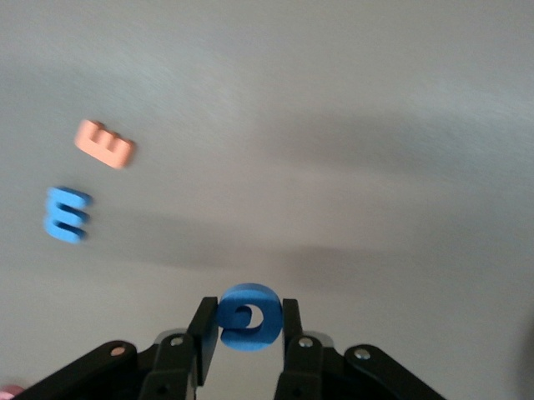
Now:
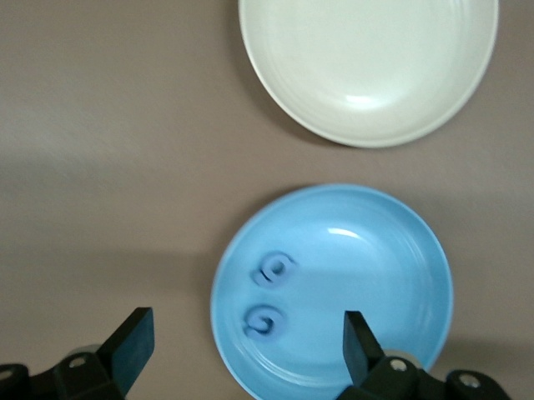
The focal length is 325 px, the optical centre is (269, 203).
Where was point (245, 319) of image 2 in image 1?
out of view
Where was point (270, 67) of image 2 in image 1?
out of view
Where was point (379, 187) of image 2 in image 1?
out of view
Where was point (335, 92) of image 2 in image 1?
out of view
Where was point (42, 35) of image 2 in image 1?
[406, 36]
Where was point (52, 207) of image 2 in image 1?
[378, 245]
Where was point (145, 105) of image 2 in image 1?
[517, 130]
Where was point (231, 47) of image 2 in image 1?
out of view
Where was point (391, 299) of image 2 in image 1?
out of view
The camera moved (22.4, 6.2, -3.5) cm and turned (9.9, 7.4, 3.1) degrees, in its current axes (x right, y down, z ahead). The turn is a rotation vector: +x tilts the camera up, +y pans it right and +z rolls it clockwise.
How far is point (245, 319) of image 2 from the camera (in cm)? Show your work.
Match in image 1: out of view, so can't triangulate
Depth by eye: about 27.2 cm
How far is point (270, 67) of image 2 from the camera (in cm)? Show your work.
Match in image 1: out of view, so can't triangulate
Depth by eye: about 24.9 cm
